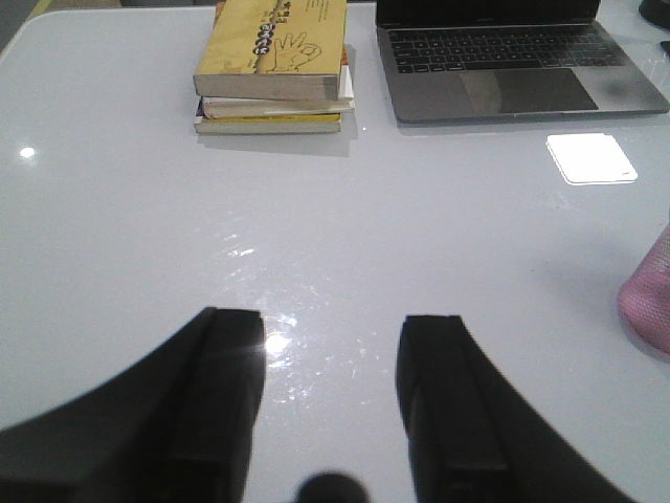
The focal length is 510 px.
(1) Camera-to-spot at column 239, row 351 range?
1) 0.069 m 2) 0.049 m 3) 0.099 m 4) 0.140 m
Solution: 3
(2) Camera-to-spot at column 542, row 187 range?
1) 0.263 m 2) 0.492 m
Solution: 2
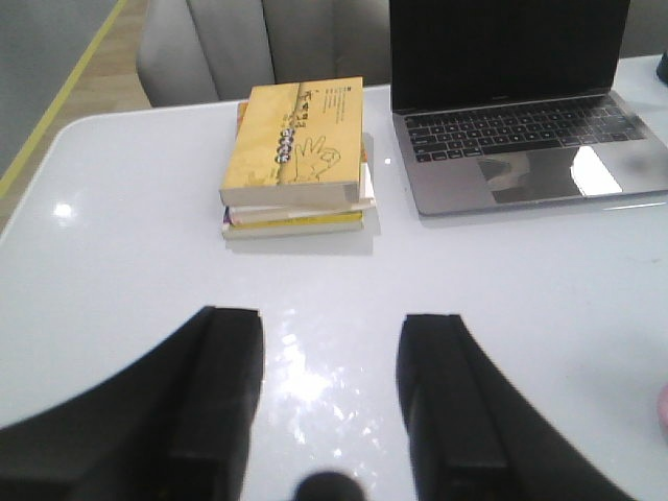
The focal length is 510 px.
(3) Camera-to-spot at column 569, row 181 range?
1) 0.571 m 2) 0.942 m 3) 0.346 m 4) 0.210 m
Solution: 1
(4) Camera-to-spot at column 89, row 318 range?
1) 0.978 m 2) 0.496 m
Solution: 2
